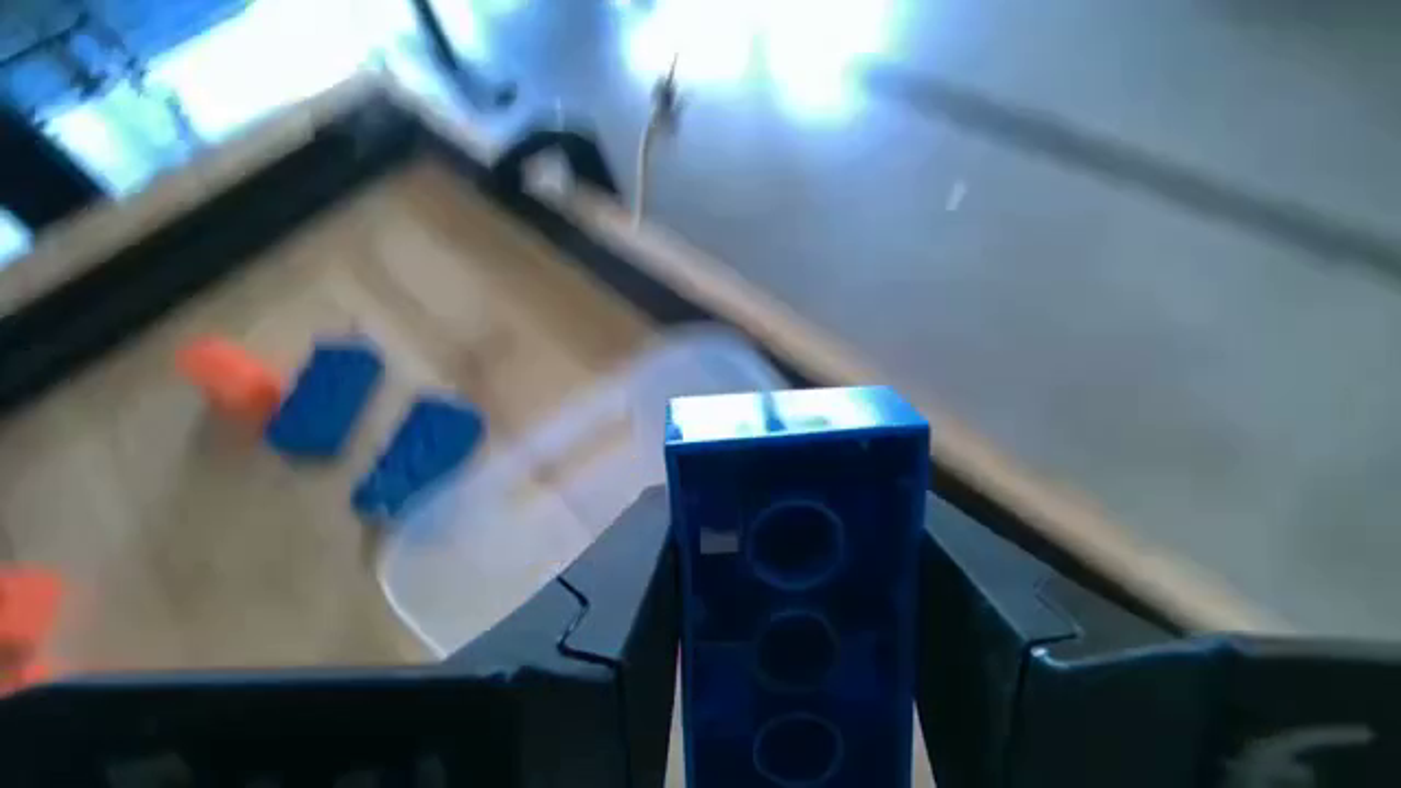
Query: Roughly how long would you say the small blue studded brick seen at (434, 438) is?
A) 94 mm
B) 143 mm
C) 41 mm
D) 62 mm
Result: D
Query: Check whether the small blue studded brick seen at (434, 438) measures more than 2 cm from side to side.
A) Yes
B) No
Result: A
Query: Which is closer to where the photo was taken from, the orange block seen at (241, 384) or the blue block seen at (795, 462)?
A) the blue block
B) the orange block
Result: A
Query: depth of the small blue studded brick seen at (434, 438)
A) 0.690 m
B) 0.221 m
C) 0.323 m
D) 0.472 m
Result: C
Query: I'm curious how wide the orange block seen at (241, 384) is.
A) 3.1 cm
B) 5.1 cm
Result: A
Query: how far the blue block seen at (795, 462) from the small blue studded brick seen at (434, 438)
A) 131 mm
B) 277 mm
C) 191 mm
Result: B
